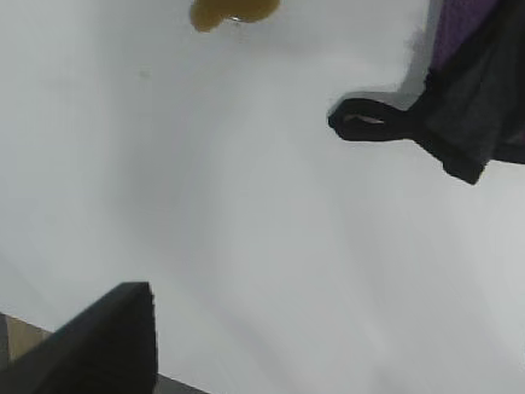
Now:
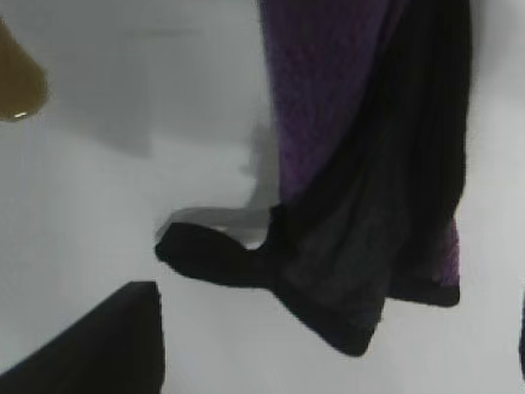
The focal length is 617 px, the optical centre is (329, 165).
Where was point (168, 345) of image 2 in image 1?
[318, 204]
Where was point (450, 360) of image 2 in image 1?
out of view
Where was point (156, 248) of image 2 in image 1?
[329, 118]
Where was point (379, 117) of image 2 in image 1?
[510, 5]
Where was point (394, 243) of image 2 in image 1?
[506, 104]
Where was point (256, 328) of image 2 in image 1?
[386, 192]
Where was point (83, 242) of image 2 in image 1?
[275, 116]
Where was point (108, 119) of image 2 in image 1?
[314, 23]
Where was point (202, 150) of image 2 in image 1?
[373, 48]
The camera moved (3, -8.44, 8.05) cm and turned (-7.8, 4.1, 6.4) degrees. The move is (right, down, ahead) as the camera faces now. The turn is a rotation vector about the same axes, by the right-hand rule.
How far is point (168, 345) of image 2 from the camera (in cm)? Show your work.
Same point in image 1: (318, 204)
Lens distortion: small
Without the rotation = (318, 204) rotated by (7.8, -4.1, -6.4) degrees = (273, 123)
Parallax in y = 123 - 345 = -222 px
Pixels from centre = 123 - 165 = -42 px
Depth = (focal length * move down - pixels from centre * move ahead) / parallax = (617 * (-8.44) - (-42) * 8.05) / (-222) = (-5207.48 - (-338.1)) / (-222) = -4869.38 / (-222) = 21.9 cm
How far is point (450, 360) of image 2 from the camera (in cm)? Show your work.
Same point in image 1: out of view, so can't triangulate
Estimated depth: about 20.5 cm
